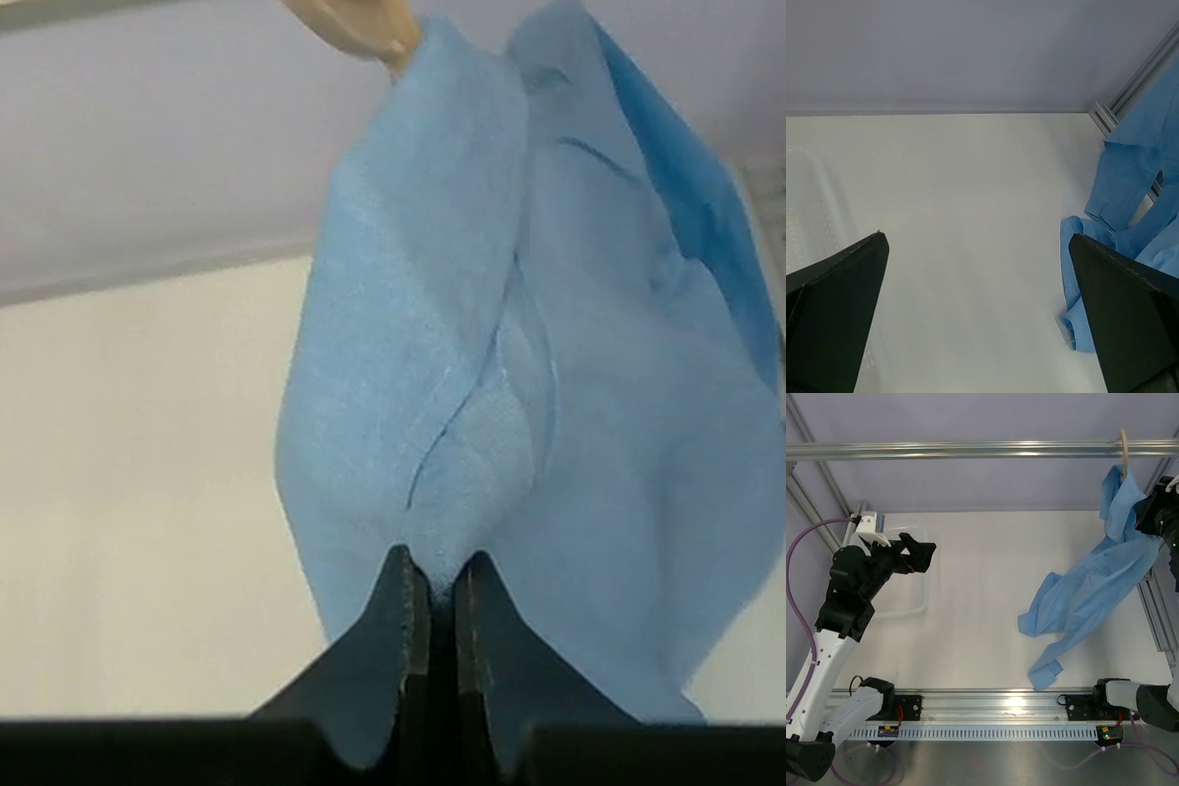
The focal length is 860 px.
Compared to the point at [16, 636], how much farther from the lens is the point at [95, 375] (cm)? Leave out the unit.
10.7

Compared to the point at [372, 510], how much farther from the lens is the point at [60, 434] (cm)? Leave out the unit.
60.2

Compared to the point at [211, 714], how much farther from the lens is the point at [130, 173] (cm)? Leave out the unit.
11.2

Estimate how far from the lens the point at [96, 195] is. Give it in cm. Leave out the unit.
74.4

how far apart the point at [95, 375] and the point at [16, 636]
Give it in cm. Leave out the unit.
23.3

